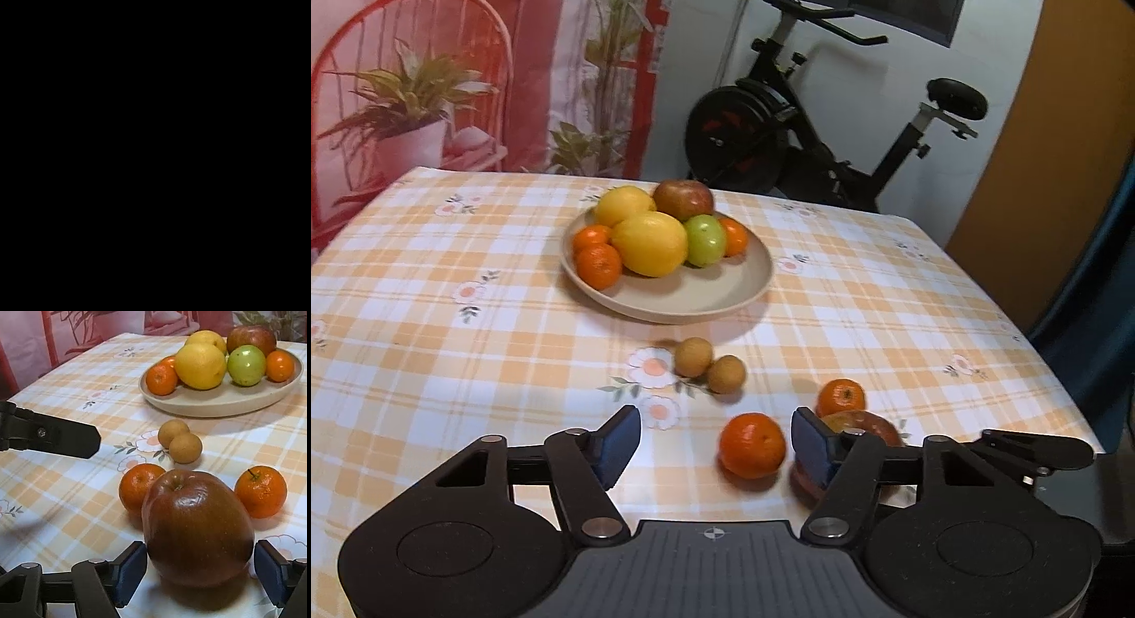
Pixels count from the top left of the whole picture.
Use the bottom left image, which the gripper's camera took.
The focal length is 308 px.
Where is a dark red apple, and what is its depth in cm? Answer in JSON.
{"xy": [197, 528], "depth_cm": 12.7}
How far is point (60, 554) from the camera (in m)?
0.209
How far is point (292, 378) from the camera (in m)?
0.345
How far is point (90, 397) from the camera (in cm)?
41.7
